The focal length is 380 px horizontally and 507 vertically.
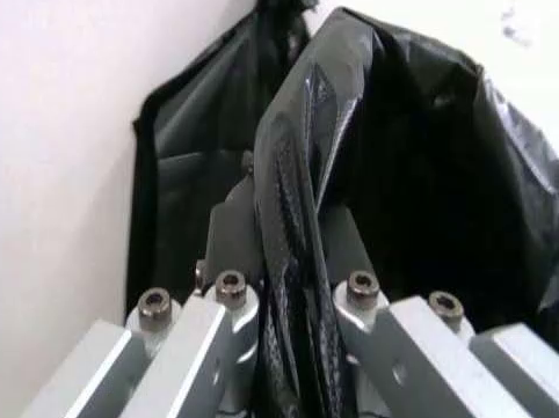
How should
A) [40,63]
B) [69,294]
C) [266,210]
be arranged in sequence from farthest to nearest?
[69,294]
[40,63]
[266,210]

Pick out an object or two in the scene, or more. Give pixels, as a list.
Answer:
- garbage bag (429, 173)

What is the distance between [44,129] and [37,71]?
1.50 inches

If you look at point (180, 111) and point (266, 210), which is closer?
point (266, 210)

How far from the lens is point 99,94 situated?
33.6 cm

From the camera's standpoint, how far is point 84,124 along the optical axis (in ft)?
1.10

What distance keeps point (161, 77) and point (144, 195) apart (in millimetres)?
91

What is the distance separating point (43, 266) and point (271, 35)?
0.958 ft

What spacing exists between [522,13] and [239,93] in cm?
62.2

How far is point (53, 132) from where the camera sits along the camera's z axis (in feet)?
1.05

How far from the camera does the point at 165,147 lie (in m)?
0.33

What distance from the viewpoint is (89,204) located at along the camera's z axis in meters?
0.35

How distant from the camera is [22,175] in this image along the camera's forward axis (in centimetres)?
31.4

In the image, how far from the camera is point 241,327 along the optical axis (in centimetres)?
8.7

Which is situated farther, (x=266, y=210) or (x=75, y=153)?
(x=75, y=153)

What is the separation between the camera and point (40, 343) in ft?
1.17

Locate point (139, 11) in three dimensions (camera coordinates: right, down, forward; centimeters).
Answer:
(-13.2, -14.1, 34.1)

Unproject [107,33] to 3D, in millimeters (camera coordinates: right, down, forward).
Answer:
(-158, -122, 328)
